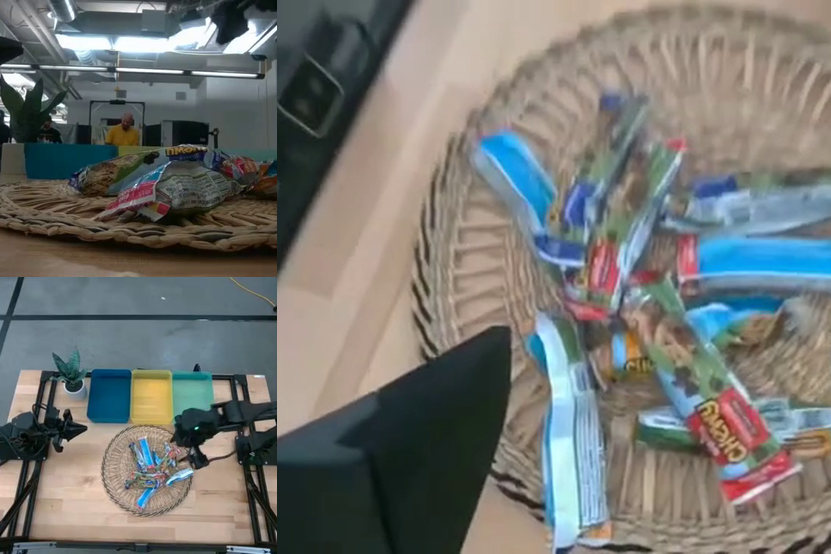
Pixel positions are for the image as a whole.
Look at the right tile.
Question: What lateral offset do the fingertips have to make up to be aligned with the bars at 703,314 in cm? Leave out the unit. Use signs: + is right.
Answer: 3.4

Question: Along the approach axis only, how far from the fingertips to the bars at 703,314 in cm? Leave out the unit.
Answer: 16.5

